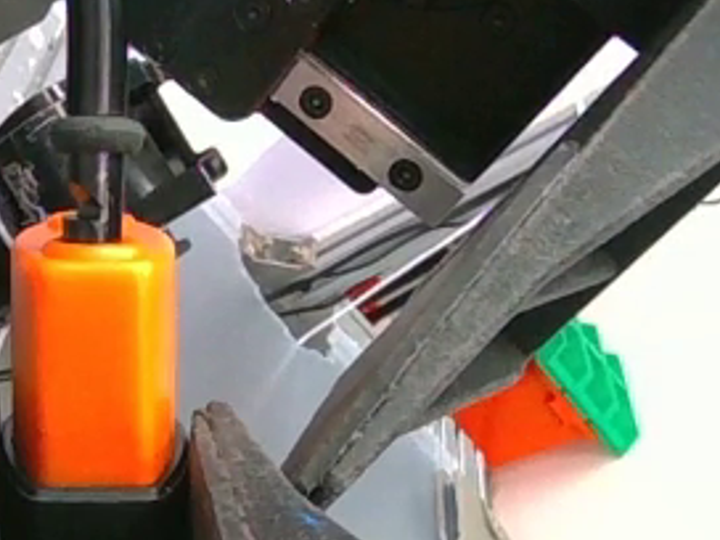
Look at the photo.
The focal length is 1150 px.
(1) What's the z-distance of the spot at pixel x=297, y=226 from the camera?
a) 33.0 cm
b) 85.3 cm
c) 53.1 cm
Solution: b) 85.3 cm
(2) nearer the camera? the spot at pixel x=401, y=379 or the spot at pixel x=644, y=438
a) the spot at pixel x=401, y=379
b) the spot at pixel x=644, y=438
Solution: a) the spot at pixel x=401, y=379
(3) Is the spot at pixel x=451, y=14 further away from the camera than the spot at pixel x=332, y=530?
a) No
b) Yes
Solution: b) Yes
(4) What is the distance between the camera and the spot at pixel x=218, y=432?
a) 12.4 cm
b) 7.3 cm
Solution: a) 12.4 cm
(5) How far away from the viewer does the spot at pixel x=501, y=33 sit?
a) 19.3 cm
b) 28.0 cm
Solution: a) 19.3 cm
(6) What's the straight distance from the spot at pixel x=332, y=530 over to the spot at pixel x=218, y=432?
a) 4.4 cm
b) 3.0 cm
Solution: b) 3.0 cm
